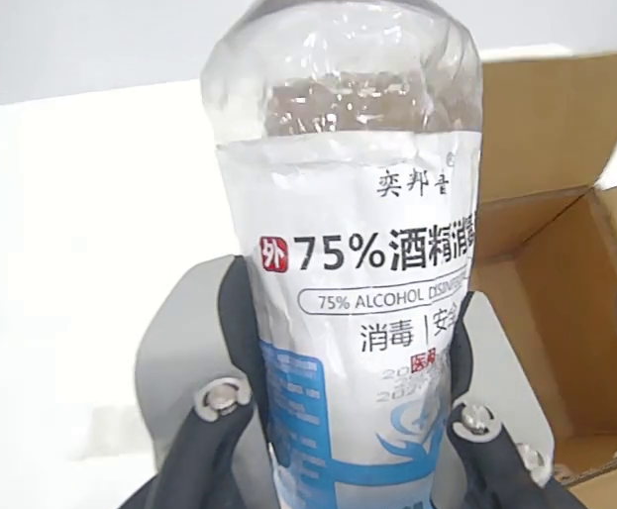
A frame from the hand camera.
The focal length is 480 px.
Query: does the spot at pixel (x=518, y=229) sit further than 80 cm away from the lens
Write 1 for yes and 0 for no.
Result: 0
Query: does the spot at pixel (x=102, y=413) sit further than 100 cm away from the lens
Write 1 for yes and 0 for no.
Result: 0
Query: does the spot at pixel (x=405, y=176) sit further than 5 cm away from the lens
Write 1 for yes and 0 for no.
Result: 1
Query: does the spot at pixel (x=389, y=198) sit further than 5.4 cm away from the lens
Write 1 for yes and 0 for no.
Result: 1
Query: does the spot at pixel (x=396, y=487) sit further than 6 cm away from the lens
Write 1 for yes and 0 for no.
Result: 1
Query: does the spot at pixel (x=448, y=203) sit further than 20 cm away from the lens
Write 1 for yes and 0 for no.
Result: 0
